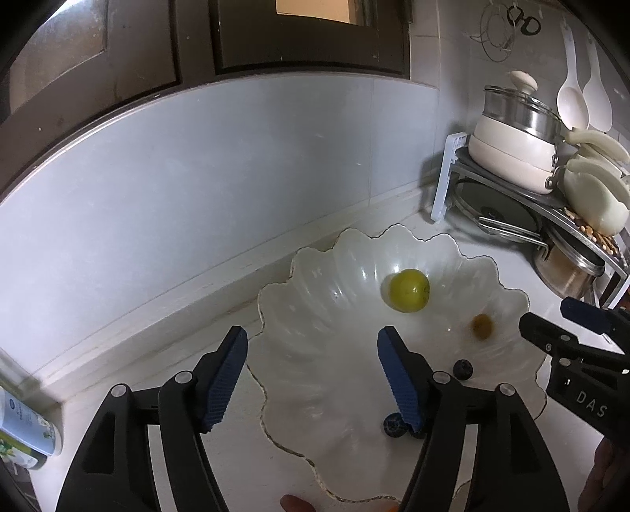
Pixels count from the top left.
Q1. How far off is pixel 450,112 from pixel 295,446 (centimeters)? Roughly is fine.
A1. About 57 cm.

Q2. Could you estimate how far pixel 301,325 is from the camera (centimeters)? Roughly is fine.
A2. About 23 cm.

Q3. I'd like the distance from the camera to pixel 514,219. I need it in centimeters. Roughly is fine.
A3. About 35 cm.

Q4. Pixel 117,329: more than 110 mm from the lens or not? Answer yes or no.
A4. Yes.

